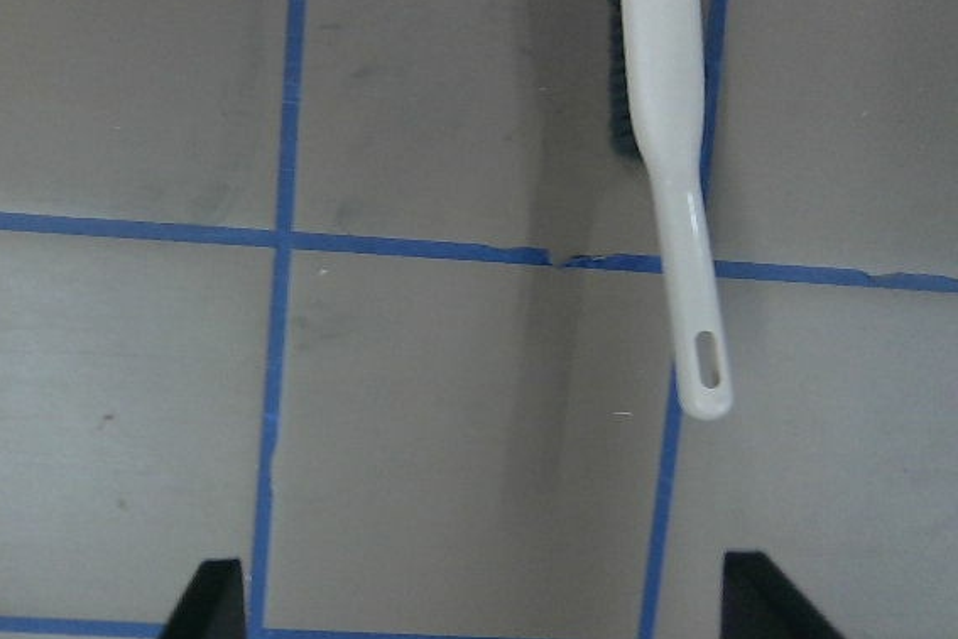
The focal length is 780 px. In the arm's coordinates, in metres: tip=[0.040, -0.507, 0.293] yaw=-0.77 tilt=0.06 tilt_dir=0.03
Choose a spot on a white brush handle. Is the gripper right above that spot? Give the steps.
White brush handle: at (700, 352)
Where the gripper would land: (422, 363)
Offset right in the image ≈ 0.138 m
Offset up in the image ≈ 0.013 m
Image right, in the arm's axes = (cos(yaw), sin(yaw)) = (cos(-0.77), sin(-0.77)) = (0.718, -0.696)
Image up, in the arm's axes = (-sin(yaw), cos(yaw)) = (0.696, 0.718)
Move = offset right × image right + offset up × image up = 0.138 × (0.718, -0.696) + 0.013 × (0.696, 0.718) = (0.108, -0.087) m
New position = tip + move = (0.040, -0.507) + (0.108, -0.087) = (0.148, -0.594) m
Distance to move = √(0.108² + (-0.087)²) = 0.139 m
Lined up (within 0.02 m)? 0.139 ≥ 0.02, so no
